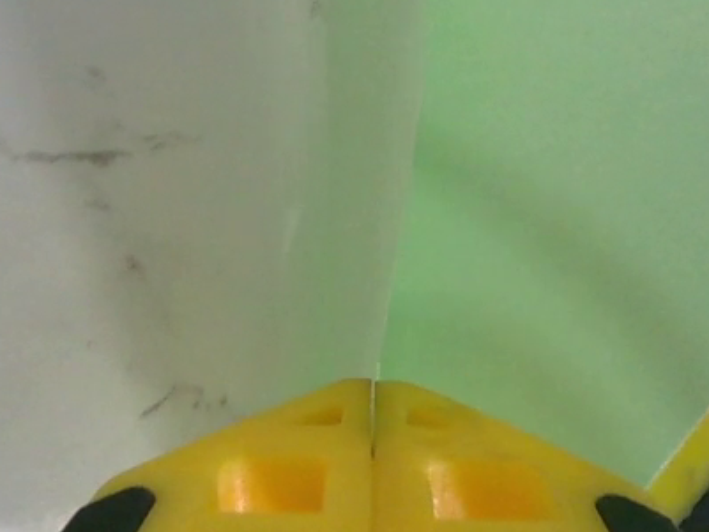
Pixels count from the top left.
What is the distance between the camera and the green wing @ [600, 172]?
About 8.9 centimeters.
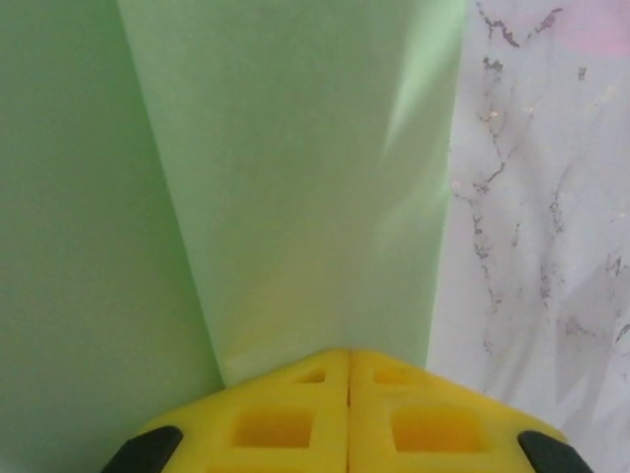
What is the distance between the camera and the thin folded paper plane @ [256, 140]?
About 6.8 centimeters.
